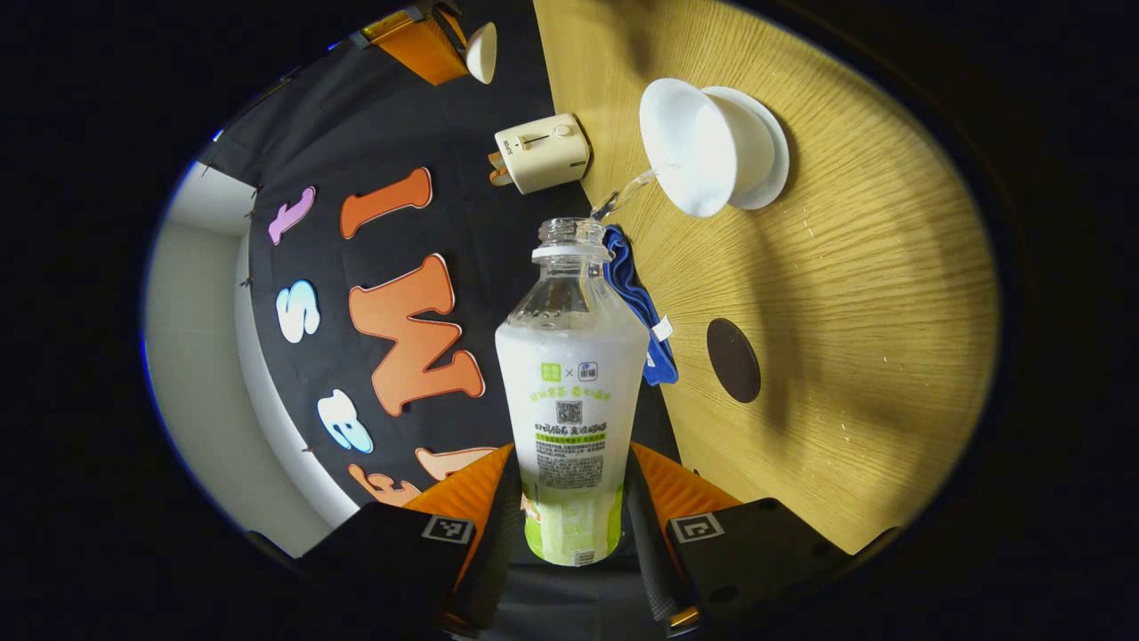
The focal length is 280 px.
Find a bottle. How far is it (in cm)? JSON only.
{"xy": [571, 336], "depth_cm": 8.3}
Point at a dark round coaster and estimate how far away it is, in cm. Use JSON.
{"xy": [730, 348], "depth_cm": 24.0}
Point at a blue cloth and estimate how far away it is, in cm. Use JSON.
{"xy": [618, 270], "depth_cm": 44.3}
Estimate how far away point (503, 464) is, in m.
0.110
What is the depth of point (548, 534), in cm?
10.1
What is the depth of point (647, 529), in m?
0.064
